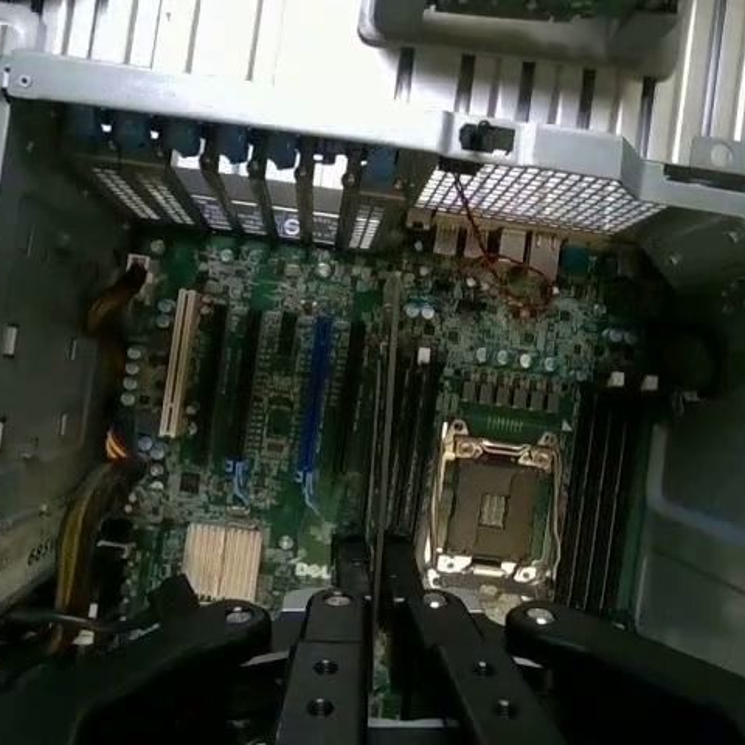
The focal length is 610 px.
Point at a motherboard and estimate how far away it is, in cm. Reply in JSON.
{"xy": [309, 387], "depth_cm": 36.0}
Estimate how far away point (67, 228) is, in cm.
27.9
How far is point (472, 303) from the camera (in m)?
0.36
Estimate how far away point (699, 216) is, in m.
0.27
